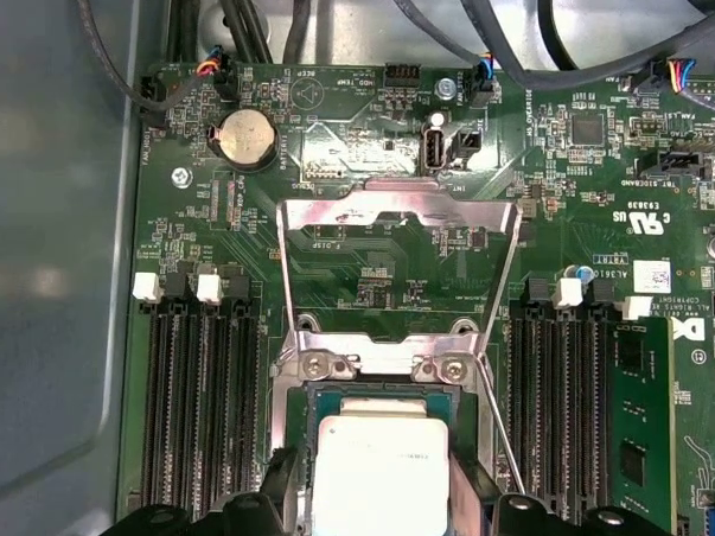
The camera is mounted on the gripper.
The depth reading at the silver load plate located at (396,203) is 16.5 centimetres.
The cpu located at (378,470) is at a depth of 15.0 centimetres.
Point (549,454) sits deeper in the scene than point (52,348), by 3.3 centimetres.
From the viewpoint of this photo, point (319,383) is 15.8 centimetres away.
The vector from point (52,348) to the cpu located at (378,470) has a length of 10.3 centimetres.
